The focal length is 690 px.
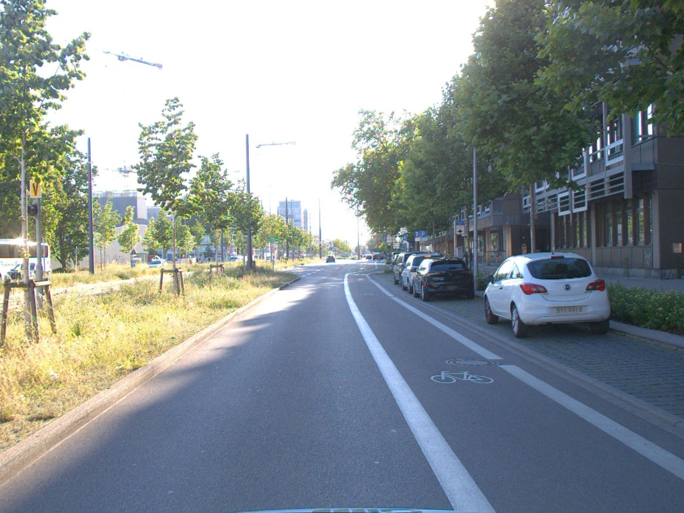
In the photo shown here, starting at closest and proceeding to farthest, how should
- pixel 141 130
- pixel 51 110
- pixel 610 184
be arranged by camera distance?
pixel 51 110, pixel 141 130, pixel 610 184

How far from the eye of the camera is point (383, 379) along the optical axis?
883 cm

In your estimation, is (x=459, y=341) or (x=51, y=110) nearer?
(x=51, y=110)

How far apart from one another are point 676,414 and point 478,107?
50.4ft

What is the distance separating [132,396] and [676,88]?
359 inches

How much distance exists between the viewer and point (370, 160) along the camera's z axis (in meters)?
74.7

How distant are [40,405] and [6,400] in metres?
0.53

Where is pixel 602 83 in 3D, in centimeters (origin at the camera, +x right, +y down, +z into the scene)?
(426, -270, 1134)

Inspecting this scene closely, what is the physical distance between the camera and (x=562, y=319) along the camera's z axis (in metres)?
12.4

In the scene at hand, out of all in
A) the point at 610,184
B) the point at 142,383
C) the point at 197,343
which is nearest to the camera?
the point at 142,383

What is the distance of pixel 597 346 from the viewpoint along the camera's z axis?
11.4m

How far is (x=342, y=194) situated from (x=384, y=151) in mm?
6700

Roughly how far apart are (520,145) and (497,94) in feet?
5.40

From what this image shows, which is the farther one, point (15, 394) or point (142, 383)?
point (142, 383)

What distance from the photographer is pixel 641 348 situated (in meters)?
11.0

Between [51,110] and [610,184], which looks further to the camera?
[610,184]

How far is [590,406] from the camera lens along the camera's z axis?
731 cm

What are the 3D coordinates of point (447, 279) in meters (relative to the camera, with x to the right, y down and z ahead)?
(3.57, 0.74, 23.38)

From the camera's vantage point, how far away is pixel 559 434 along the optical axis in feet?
20.4

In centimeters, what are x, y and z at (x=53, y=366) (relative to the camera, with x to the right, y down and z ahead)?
(-351, 128, 837)

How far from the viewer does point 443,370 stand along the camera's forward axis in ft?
31.7

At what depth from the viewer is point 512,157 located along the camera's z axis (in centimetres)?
2057

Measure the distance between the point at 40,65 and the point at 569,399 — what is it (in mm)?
8990
